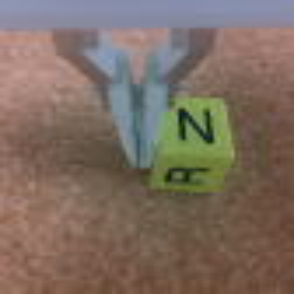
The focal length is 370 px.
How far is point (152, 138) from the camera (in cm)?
17.1
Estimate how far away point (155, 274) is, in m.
0.166
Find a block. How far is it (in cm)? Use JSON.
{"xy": [187, 148], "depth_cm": 17.6}
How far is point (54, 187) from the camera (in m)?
0.185
